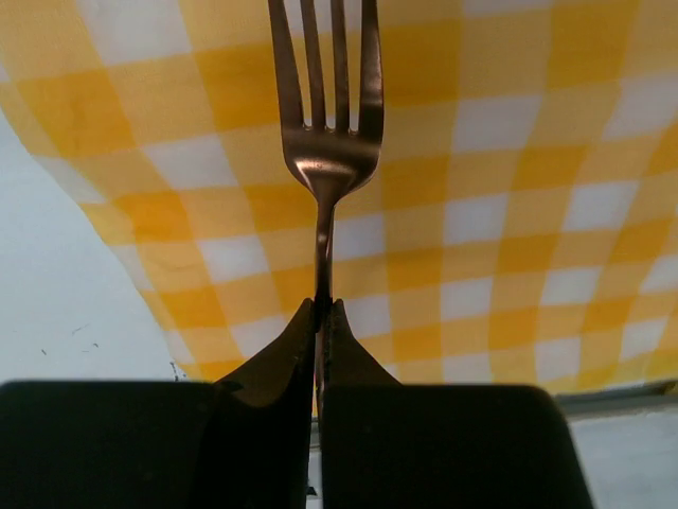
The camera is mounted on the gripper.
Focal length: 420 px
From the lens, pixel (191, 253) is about 18.0 centimetres away.
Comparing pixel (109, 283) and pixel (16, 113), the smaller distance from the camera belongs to pixel (16, 113).
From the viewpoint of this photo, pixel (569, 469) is 3.0 centimetres away.
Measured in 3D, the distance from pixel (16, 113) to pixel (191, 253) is 7.7 centimetres.
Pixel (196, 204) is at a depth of 16.5 centimetres.
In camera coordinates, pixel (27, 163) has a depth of 15.8 centimetres.
